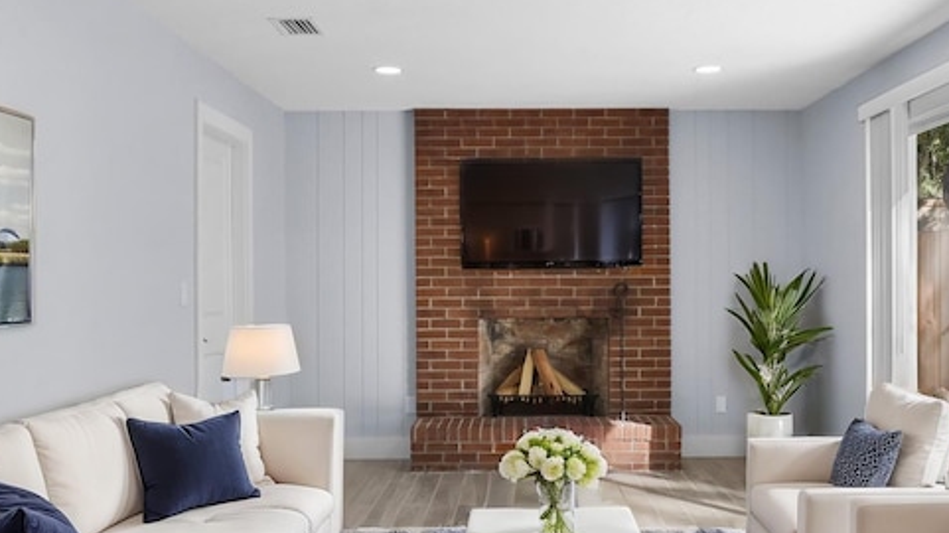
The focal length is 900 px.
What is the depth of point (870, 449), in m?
3.510
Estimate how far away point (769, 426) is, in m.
6.053
